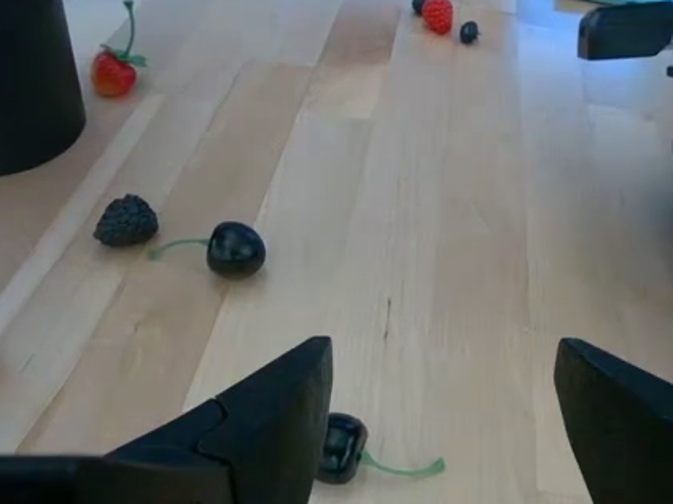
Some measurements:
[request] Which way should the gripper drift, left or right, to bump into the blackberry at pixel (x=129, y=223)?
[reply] left
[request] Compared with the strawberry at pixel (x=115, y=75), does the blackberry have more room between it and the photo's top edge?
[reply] yes
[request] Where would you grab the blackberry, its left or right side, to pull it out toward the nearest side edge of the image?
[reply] left
